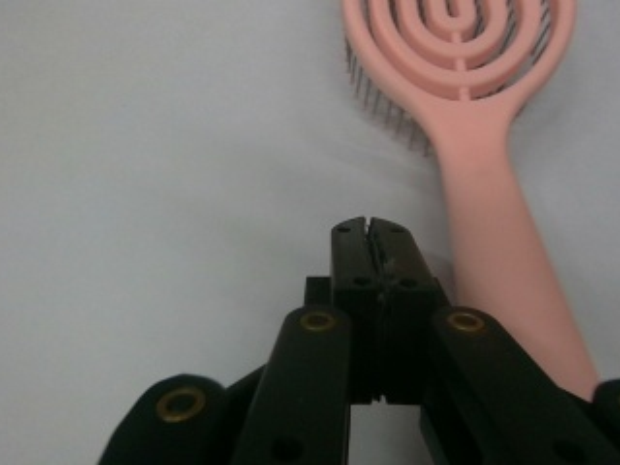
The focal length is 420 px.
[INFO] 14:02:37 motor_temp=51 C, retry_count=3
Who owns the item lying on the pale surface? Can't tell from the photo.
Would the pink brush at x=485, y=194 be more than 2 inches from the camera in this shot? Yes.
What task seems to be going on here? Possibly picking up or moving a hairbrush.
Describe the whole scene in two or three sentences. A pink hairbrush with a spiral-like vented back lies on a plain, pale surface. A black gripper with brass-coloured rings at its joints reaches in from the bottom, with its jaws closed next to the handle.
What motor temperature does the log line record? The log line records a motor temperature of 51 C.
